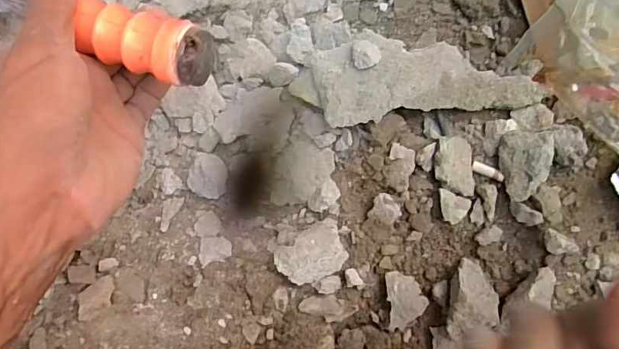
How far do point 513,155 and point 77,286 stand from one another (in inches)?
14.05

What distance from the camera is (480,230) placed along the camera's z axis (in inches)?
14.30

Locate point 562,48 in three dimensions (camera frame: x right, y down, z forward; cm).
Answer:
(19.6, -9.7, 35.9)

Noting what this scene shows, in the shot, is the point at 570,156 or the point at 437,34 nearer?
the point at 570,156

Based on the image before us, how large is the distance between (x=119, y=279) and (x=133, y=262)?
1.7 centimetres

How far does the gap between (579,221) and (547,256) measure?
3.7 centimetres

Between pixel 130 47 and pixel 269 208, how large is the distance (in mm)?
178

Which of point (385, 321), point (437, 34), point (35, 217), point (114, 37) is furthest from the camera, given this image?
point (437, 34)

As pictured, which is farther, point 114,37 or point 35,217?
point 114,37

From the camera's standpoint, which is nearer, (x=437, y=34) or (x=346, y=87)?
(x=346, y=87)

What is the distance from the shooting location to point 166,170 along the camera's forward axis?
0.403 metres

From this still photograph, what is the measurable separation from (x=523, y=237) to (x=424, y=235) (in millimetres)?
77

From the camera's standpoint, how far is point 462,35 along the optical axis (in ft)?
1.284

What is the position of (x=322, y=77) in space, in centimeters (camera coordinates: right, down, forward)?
(1.0, -7.6, 36.0)

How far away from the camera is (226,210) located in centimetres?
37.9

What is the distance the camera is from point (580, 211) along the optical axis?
360 mm

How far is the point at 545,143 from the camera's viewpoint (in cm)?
34.8

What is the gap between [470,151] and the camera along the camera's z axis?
36.8 centimetres

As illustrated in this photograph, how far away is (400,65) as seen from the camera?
35.3cm

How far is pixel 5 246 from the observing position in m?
0.189

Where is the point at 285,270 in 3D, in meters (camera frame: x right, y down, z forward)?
(-0.018, 0.071, 0.344)

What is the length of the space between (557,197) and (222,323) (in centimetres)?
27.5

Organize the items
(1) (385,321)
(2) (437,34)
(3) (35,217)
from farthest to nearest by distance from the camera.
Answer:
(2) (437,34)
(1) (385,321)
(3) (35,217)
